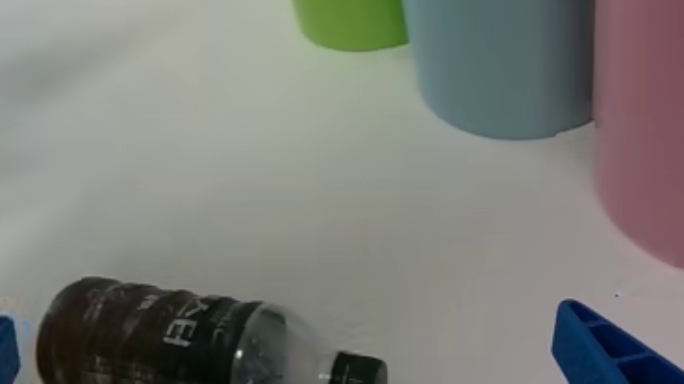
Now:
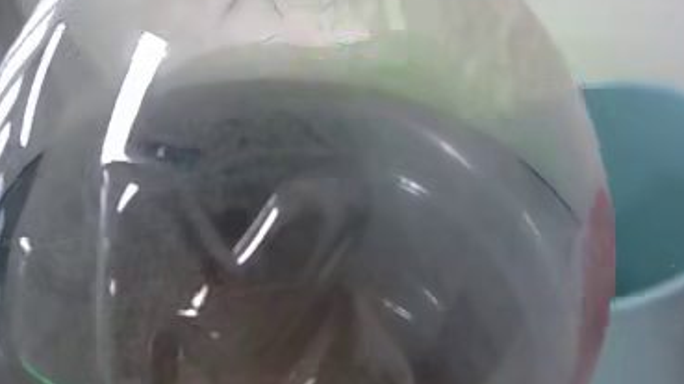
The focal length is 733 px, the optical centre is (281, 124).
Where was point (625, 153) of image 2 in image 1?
out of view
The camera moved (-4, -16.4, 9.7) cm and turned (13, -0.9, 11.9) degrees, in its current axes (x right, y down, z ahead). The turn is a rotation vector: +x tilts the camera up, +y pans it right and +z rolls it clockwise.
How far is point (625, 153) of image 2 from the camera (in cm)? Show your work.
Match in image 1: out of view, so can't triangulate
Estimated depth ≈ 41.3 cm
